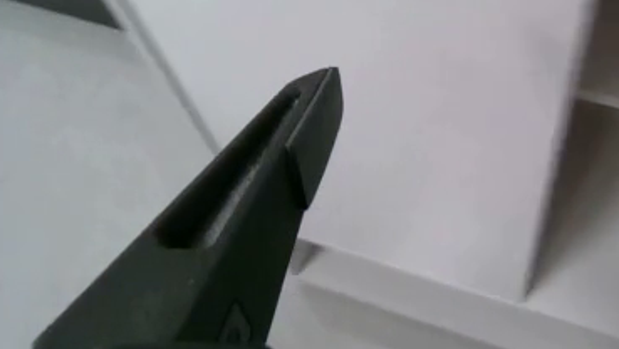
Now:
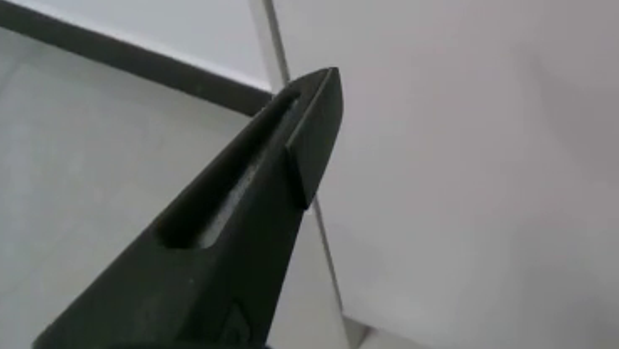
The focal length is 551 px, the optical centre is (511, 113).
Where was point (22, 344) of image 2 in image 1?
out of view
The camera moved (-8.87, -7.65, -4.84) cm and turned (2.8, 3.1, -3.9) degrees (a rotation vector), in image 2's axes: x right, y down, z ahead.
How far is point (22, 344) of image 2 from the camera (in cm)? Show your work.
Match in image 1: out of view, so can't triangulate
Depth by eye: about 62.6 cm
